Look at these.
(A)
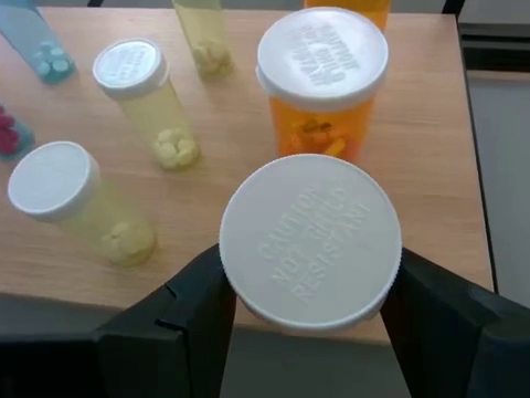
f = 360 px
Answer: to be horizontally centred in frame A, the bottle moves right.
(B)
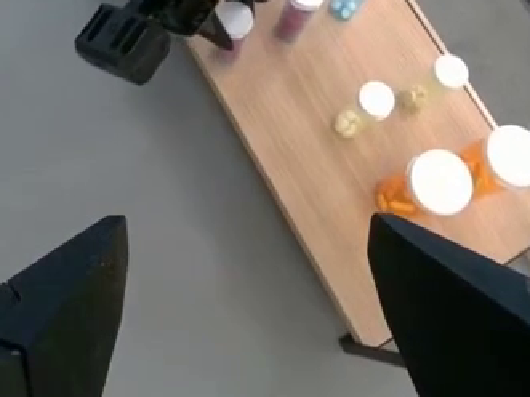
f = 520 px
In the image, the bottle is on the right.
